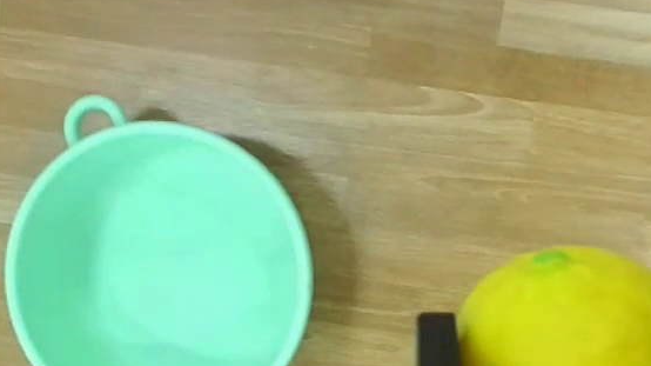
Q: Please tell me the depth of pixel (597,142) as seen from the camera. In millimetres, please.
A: 449 mm.
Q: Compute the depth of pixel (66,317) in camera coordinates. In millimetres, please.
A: 483 mm.
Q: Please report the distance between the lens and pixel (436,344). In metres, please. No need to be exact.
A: 0.15 m.
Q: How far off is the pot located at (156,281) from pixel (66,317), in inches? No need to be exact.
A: 2 in.
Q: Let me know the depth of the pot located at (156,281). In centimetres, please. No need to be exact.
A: 49 cm.
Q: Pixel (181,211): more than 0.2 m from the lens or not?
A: Yes.
